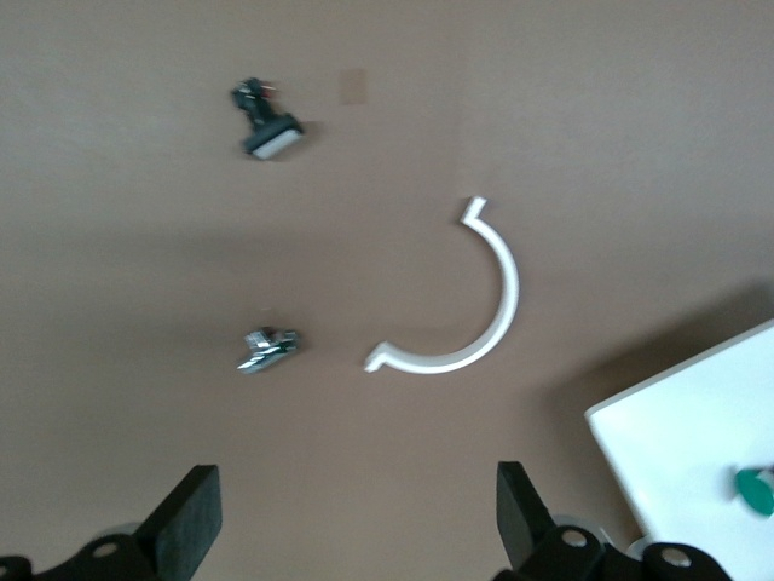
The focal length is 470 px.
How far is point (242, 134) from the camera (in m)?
0.426
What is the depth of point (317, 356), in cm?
47.6
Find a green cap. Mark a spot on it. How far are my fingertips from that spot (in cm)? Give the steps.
Where the fingertips would meet: pixel (361, 473), depth ≈ 16.4 cm
Green cap: pixel (757, 492), depth ≈ 45.6 cm
Forward = object depth - fingertip depth = 45.6 - 16.4 = 29.2 cm
Right of the fingertips ≈ 37.0 cm
Down from the fingertips ≈ 13.0 cm
Distance = √(forward² + right² + down²) = √(29.2² + 37.0² + 13.0²) = 48.9 cm
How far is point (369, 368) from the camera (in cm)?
46.6
